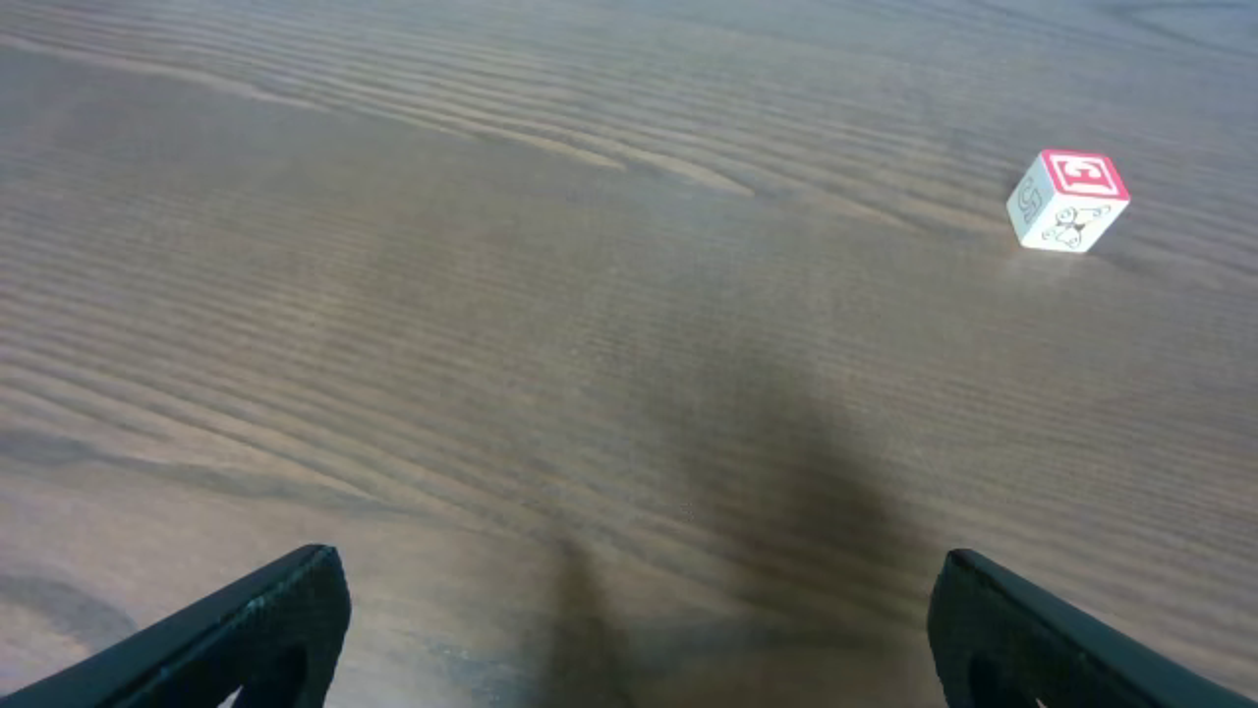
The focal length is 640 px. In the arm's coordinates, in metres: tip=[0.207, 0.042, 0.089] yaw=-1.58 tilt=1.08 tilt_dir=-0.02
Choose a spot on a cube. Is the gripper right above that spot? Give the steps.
Cube: at (1068, 203)
Going straight down, the gripper lands at: (614, 688)
Offset right in the picture ≈ 0.181 m
Offset up in the picture ≈ 0.177 m
Picture right, in the arm's axes = (cos(yaw), sin(yaw)) = (cos(-1.58), sin(-1.58)) = (-0.009, -1.000)
Picture up, in the arm's axes = (-sin(yaw), cos(yaw)) = (1.000, -0.009)
Move = offset right · picture right + offset up · picture up = 0.181 · (-0.009, -1.000) + 0.177 · (1.000, -0.009) = (0.175, -0.183) m
Target = tip + move = (0.207, 0.042) + (0.175, -0.183) = (0.382, -0.141) m
Length of the move = √(0.175² + (-0.183)²) = 0.253 m
Lined up (within 0.02 m)? 0.253 ≥ 0.02, so no
